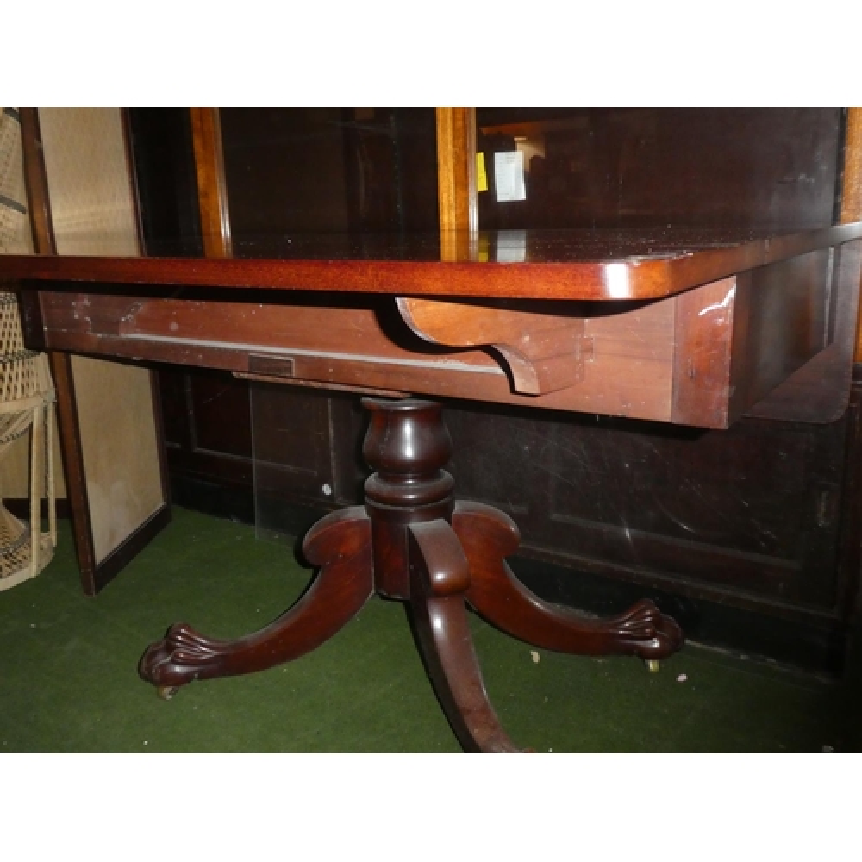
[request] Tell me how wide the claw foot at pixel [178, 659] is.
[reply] 7 cm
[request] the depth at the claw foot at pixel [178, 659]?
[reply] 177 cm
